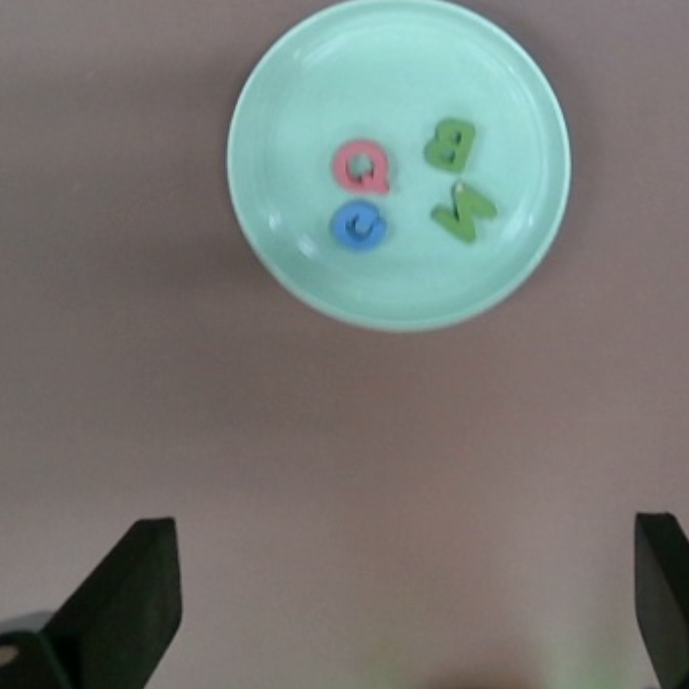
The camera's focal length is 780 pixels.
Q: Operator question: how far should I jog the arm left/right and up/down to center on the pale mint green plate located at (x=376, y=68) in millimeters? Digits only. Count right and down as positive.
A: -34, -129
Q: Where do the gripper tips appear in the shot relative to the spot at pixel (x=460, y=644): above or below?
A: above
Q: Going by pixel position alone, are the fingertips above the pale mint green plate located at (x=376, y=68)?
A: no
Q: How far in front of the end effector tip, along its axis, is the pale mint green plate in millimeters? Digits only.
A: 304
